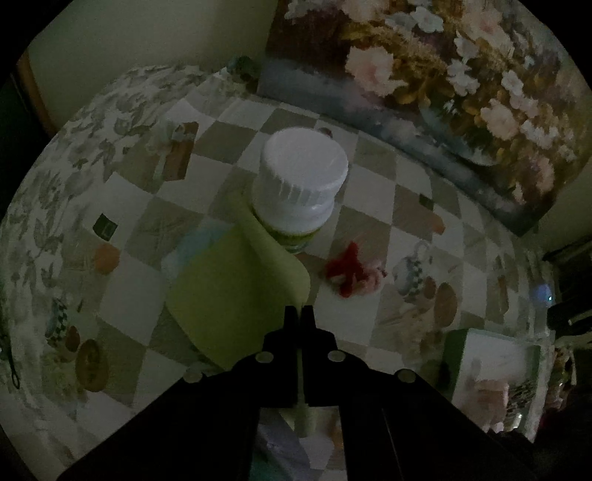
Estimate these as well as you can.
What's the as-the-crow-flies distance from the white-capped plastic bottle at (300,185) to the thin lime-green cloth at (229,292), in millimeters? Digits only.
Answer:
98
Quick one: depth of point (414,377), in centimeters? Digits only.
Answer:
6.6
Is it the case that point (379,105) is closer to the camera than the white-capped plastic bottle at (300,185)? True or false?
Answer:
False
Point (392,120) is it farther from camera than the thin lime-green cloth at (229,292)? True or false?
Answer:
True
